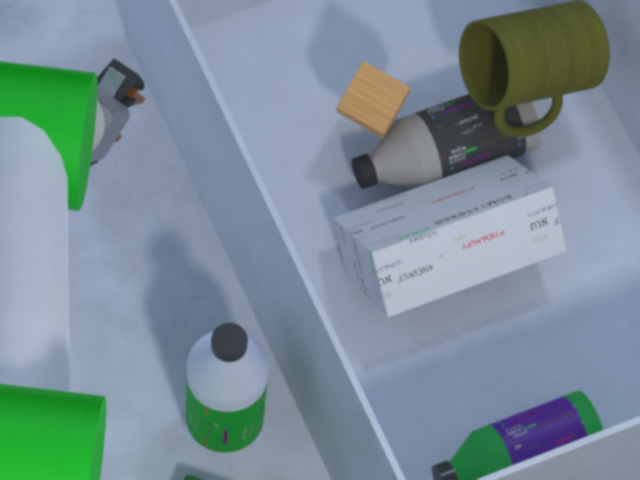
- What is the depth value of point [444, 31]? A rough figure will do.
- 8 feet
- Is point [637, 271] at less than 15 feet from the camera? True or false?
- true
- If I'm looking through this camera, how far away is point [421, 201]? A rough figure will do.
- 8 feet
